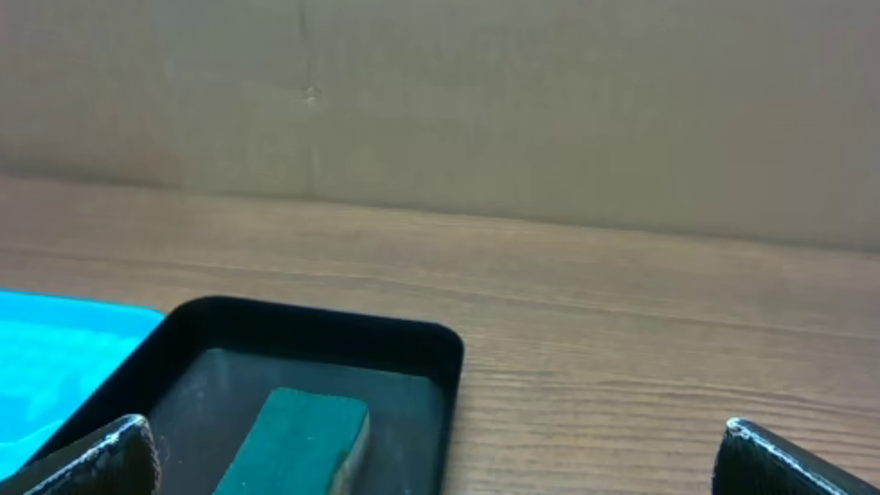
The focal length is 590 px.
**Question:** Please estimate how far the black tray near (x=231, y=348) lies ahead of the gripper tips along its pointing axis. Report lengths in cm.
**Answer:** 25.4cm

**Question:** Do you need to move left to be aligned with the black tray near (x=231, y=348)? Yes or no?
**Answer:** yes

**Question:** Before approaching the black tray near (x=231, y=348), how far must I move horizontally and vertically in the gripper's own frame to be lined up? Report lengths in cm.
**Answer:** 13.7cm to the left / 16.2cm down

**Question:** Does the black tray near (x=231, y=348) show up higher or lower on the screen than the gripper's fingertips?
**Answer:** higher

